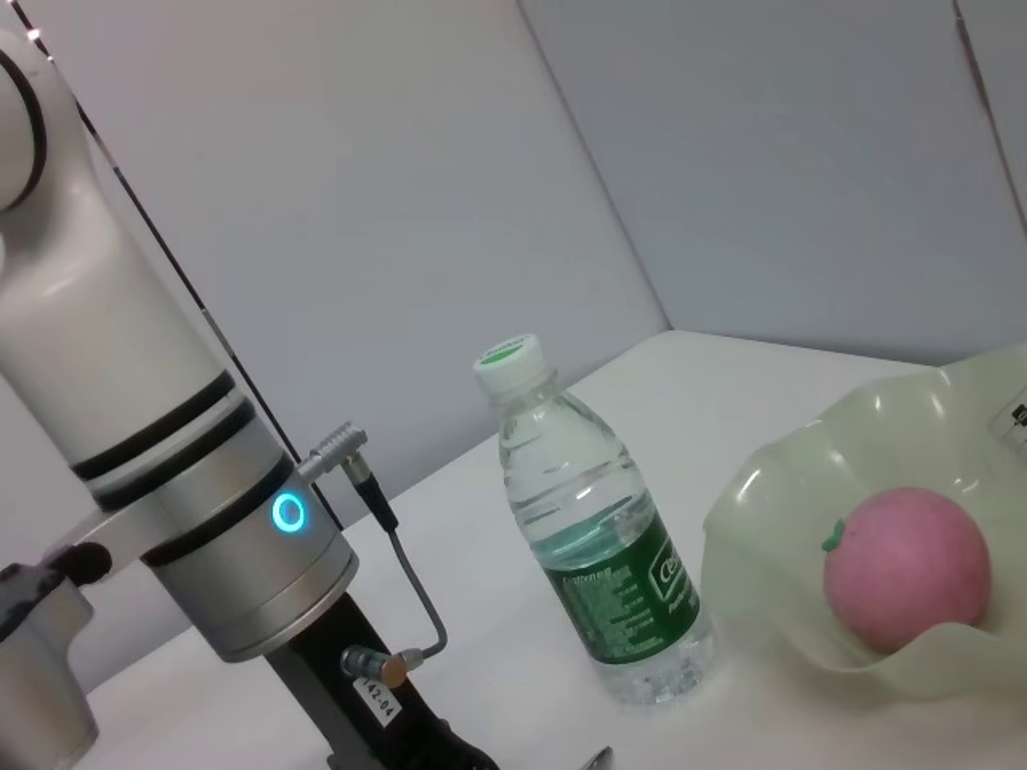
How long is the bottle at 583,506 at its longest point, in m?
0.181
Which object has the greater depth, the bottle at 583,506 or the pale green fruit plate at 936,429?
pale green fruit plate
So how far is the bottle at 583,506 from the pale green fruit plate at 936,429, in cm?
19.7
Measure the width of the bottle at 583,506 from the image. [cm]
5.8
